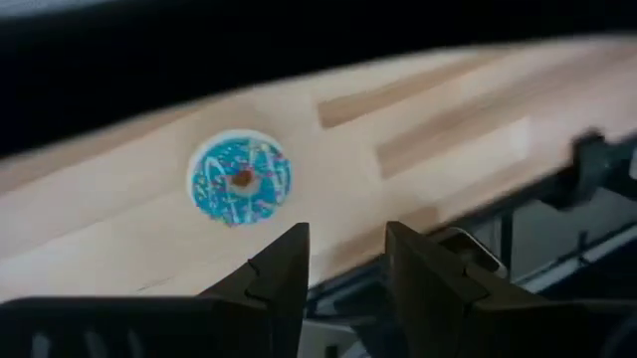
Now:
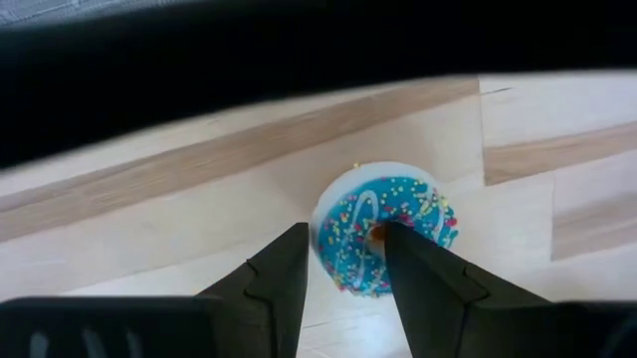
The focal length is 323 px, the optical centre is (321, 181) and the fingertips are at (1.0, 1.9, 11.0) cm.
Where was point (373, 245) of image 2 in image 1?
[237, 190]
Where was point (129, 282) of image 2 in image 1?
[62, 243]
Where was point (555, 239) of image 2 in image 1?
[380, 164]
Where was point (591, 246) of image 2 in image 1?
[404, 165]
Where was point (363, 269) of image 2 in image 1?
[235, 210]
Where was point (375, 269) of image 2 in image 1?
[244, 206]
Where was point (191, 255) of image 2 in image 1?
[107, 213]
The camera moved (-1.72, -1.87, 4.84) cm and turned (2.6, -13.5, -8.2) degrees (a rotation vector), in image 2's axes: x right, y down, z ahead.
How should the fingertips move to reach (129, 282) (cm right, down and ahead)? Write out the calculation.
In image 1: (62, 243)
Lens distortion: small
Without the rotation = (62, 243) rotated by (-2.6, 13.5, 8.2) degrees = (162, 221)
Parallax in y = 221 - 282 = -61 px
Pixels from centre = 221 - 181 = 40 px
Depth = (focal length * move down - pixels from centre * move ahead) / parallax = (323 * (-1.87) - 40 * 4.84) / (-61) = (-604.01 - 193.6) / (-61) = -797.61 / (-61) = 13.1 cm
Right of the camera = (x - centre x) * depth / focal length = (129 - 321) * 13.1 / 323 = -7.8 cm
Down from the camera = (y - centre y) * depth / focal length = (282 - 181) * 13.1 / 323 = 4.1 cm
Offset = (right, down, depth) - fingertips = (-7.8, 4.1, 13.1) - (1.0, 1.9, 11.0) = (-8.8, 2.2, 2.1) cm
Is that point where the fingertips would close? no
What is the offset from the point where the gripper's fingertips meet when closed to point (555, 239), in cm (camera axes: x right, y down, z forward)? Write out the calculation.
In image 1: (380, 164)
Lens distortion: small
Without the rotation = (380, 164) rotated by (-2.6, 13.5, 8.2) degrees = (464, 193)
Parallax in x = 464 - 555 = -91 px
Pixels from centre = 464 - 321 = 143 px
Depth = (focal length * move right - pixels from centre * move ahead) / parallax = (323 * (-1.72) - 143 * 4.84) / (-91) = (-555.56 - 692.12) / (-91) = -1247.68 / (-91) = 13.7 cm
Right of the camera ≈ 10.1 cm
Down from the camera ≈ 2.5 cm
Offset = (right, down, depth) - fingertips = (10.1, 2.5, 13.7) - (1.0, 1.9, 11.0) = (9.1, 0.6, 2.7) cm
Is that point where the fingertips would close? no
